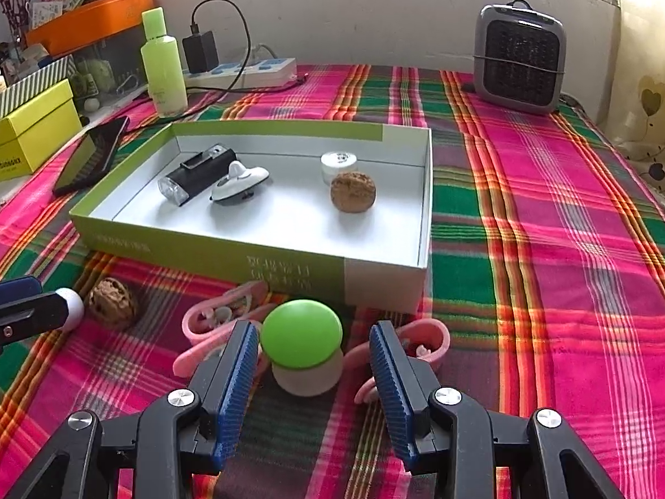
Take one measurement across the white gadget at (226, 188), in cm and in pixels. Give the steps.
Real size: about 3.7 cm
Edge pixels: (212, 201), (252, 167)
Size in the image = sqrt((252 - 212)^2 + (201 - 167)^2) = 52 px
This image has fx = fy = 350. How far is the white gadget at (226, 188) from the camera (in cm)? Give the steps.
Depth = focal length * real size / size in the image = 350 * 3.7 / 52 = 24.9 cm
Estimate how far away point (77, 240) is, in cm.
24.6
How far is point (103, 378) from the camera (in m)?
0.15
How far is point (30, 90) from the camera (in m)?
0.37
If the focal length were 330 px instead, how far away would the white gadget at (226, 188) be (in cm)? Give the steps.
Depth = focal length * real size / size in the image = 330 * 3.7 / 52 = 23.5 cm
